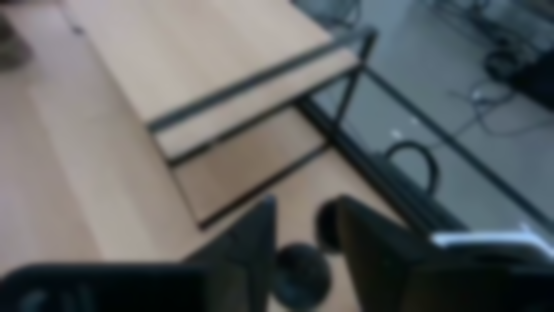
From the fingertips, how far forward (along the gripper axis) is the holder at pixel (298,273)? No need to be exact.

Roughly 14 centimetres

